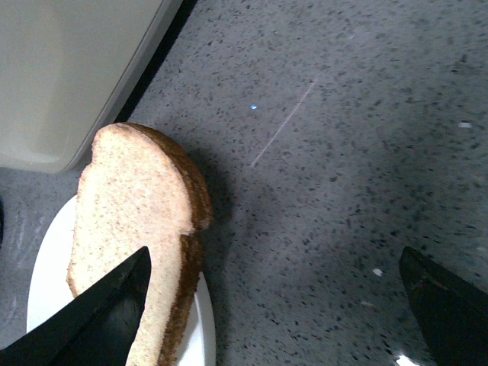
**Does the bread sit on the left-hand side of the gripper in this picture?**
yes

**How far ahead, along the approach direction, is the bread from the gripper fingers?**
0.053 m

